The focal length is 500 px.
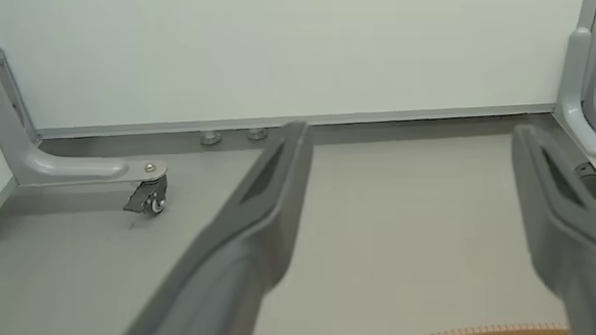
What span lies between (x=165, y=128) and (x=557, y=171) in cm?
89.4

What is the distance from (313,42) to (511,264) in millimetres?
468

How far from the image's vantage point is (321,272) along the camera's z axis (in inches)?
28.96

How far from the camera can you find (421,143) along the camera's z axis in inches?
37.61

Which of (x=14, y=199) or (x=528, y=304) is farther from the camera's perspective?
(x=14, y=199)

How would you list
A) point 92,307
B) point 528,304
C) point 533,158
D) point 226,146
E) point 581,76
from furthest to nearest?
1. point 226,146
2. point 581,76
3. point 92,307
4. point 528,304
5. point 533,158

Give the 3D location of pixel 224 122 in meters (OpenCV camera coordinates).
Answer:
(-0.126, -0.082, 0.923)

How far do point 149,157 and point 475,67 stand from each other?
61.6 cm

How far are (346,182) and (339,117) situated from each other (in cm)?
12.1

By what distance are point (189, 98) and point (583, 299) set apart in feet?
2.85

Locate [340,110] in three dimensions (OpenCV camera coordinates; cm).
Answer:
(7.8, -10.3, 90.8)

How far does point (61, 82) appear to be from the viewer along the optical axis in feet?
2.87

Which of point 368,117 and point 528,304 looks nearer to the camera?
point 528,304

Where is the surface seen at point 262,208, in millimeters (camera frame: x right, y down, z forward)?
(-6, 7, 88)

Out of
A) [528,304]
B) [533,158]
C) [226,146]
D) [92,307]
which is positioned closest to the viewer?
[533,158]

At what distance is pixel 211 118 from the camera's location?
3.016 feet

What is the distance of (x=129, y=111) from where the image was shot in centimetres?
91.0

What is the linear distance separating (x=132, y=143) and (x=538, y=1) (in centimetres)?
77.5

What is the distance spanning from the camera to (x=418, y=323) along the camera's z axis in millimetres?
651

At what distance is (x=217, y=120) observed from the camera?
92.0cm

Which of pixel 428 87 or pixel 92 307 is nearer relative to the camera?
pixel 92 307

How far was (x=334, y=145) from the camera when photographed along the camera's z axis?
973mm

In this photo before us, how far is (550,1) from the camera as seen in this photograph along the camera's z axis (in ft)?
2.54
